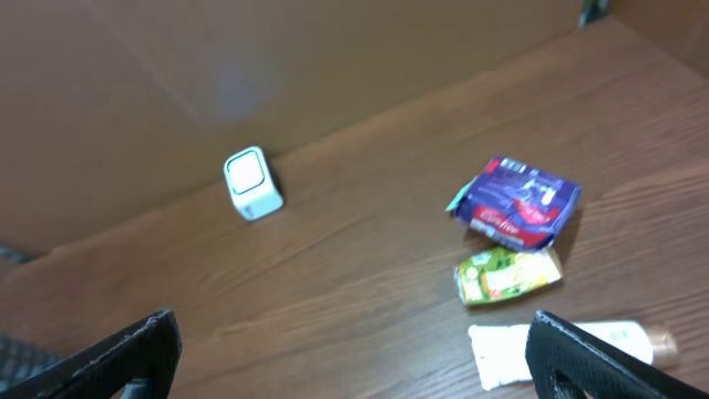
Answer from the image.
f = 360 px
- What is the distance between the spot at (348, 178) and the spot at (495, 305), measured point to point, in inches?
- 14.3 in
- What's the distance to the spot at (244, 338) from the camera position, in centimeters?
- 61.5 cm
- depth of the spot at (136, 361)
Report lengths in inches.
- 3.0 in
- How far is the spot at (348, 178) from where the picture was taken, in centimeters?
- 73.5 cm
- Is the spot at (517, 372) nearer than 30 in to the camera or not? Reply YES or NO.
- YES
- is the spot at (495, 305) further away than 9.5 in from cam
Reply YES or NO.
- YES
